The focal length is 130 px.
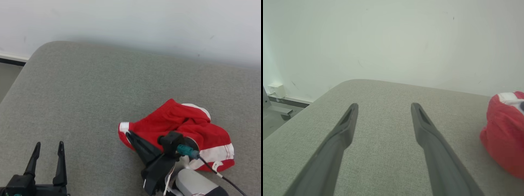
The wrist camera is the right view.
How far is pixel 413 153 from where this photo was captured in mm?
239

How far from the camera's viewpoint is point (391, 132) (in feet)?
0.908

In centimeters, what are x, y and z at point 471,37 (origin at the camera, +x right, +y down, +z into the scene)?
(32.3, -24.9, 56.9)

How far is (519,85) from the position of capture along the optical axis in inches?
24.21

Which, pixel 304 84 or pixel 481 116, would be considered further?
pixel 304 84

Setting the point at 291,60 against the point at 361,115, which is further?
the point at 291,60

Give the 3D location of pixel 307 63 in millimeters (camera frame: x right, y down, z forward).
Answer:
(-500, -206, 733)

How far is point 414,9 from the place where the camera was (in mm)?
558

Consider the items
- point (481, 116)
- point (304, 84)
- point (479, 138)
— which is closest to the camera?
point (479, 138)

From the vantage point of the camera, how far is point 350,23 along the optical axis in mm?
615

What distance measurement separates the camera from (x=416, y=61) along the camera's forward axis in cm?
64.2

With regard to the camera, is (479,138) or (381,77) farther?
(381,77)

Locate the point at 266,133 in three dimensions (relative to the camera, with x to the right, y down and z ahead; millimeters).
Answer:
(-709, 199, 653)

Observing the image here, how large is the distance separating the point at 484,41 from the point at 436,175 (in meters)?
0.671

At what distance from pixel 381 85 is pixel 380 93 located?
0.225 ft

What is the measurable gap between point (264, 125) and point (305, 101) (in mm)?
267

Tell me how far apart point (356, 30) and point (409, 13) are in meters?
0.250

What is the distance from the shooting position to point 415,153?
0.239 metres

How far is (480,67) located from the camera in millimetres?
610

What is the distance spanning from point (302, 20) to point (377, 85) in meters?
0.565

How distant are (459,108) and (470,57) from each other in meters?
0.343

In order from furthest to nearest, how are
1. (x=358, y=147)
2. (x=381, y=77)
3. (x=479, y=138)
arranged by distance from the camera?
(x=381, y=77)
(x=479, y=138)
(x=358, y=147)

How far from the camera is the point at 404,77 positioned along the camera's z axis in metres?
0.680
